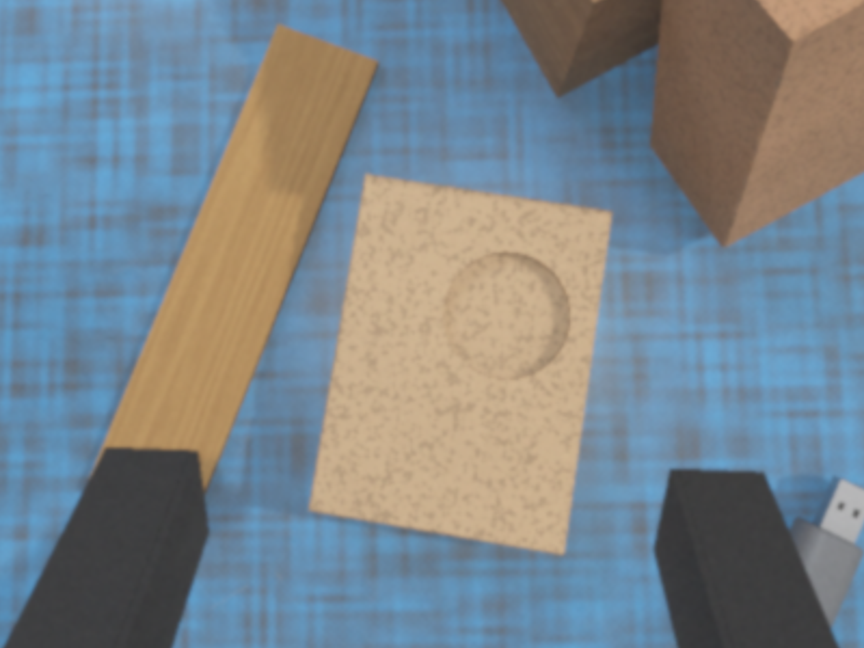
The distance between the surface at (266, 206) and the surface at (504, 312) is 0.064 m.
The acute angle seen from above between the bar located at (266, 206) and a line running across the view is 69 deg.
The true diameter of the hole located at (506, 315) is 0.028 m.
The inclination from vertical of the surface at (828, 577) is 89 deg.
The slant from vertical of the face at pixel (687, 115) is 0 deg.
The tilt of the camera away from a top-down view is 2 deg.
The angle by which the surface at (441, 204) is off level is 0 deg.
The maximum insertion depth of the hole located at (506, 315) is 0.003 m.
